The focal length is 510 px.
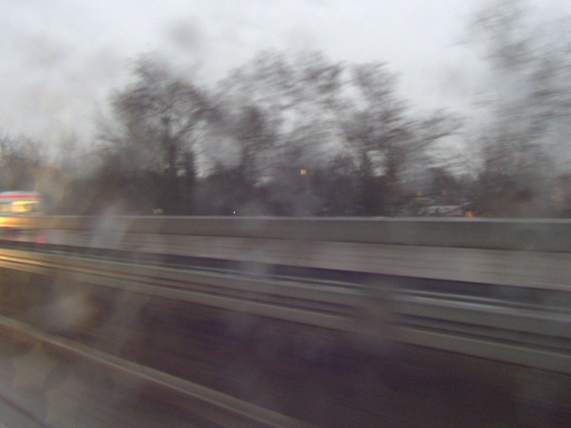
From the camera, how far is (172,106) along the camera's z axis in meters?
32.9

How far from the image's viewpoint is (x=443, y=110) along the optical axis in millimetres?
30725

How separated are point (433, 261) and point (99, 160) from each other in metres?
40.4

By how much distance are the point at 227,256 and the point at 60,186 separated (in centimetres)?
3672

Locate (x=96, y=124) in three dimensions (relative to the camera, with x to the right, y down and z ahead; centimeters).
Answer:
(-1515, -699, 4109)

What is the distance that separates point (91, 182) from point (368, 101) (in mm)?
25135

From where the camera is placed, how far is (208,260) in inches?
509

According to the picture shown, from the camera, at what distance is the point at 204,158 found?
111 feet

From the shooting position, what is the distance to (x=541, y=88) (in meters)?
19.0

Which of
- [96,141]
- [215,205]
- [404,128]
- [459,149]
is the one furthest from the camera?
[96,141]

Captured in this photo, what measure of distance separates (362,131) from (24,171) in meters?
36.7

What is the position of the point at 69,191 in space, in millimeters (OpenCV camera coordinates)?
(-20929, -2077, 49725)

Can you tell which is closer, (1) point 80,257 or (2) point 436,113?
(1) point 80,257

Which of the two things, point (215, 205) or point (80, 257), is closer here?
point (80, 257)

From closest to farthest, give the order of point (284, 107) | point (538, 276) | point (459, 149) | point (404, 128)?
point (538, 276)
point (459, 149)
point (404, 128)
point (284, 107)

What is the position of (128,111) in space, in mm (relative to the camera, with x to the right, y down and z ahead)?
(-10342, -6582, 33709)

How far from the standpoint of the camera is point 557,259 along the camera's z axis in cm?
303

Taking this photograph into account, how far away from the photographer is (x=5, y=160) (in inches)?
1857

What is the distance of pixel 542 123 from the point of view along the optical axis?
19102 millimetres

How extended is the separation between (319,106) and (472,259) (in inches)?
1004

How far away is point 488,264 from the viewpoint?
11.1 ft

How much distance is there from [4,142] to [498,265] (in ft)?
212

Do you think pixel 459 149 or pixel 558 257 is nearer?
pixel 558 257
